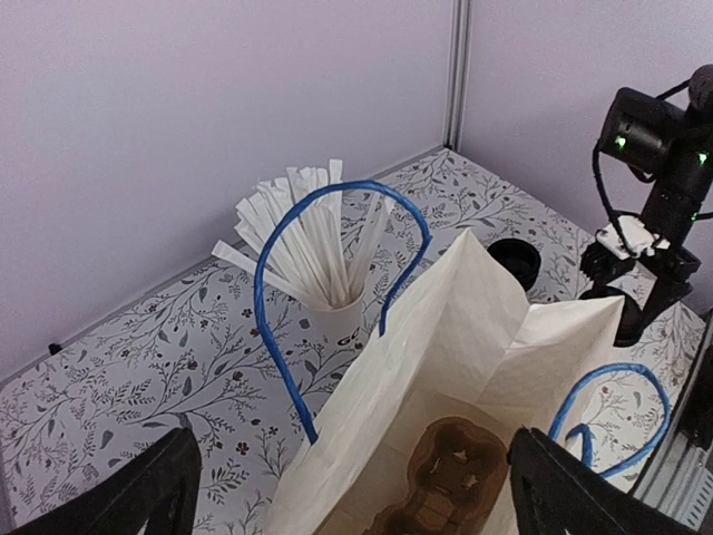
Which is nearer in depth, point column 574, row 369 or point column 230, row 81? point column 574, row 369
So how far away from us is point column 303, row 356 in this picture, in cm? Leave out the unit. 51.1
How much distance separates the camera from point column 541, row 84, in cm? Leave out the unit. 64.1
